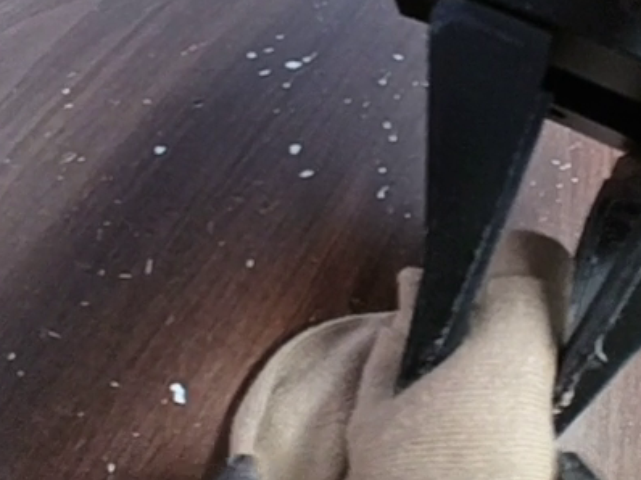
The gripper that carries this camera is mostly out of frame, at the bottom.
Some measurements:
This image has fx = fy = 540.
Need depth of the light tan-brown ribbed fabric sock at (434,474) from the camera.
0.079 m.

How far do the fingertips need to slide left or right to match up with the light tan-brown ribbed fabric sock at (434,474)?
0.005 m right.

